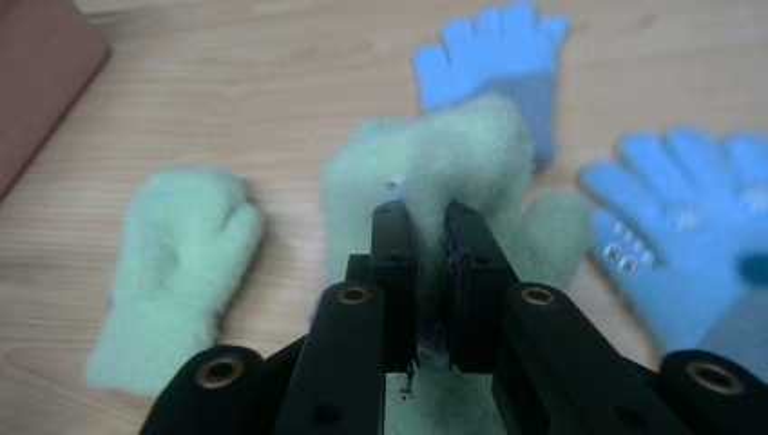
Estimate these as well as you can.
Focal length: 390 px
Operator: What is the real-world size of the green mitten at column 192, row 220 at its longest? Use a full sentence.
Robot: Tip to tip, the green mitten at column 192, row 220 measures about 10.4 centimetres.
